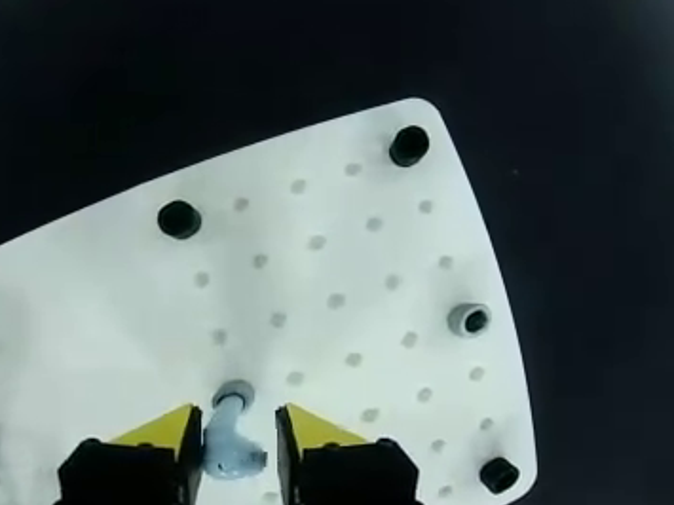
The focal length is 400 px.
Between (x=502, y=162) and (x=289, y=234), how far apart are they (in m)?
0.089

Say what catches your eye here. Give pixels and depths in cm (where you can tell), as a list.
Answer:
- small light blue earbud (230, 437)
- board (316, 259): 13.1 cm

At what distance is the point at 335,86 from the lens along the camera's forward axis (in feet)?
0.475

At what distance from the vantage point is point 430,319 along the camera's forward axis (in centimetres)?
13.2

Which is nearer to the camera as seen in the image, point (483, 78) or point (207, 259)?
point (207, 259)

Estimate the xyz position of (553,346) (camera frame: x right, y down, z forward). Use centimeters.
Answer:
(8.9, 3.6, 14.2)

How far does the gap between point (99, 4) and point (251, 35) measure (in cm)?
8.3

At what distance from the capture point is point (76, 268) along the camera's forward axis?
122mm

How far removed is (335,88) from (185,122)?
58mm

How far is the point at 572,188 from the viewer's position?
151 millimetres

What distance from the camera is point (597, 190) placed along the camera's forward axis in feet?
0.501

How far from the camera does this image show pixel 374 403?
12.7 centimetres

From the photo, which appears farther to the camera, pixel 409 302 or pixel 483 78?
pixel 483 78

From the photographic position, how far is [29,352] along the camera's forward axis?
0.116 metres

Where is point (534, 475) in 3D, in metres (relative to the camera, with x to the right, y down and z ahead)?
(0.084, 0.086, 0.129)

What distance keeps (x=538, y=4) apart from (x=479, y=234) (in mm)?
140

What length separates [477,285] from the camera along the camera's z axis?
0.444 feet
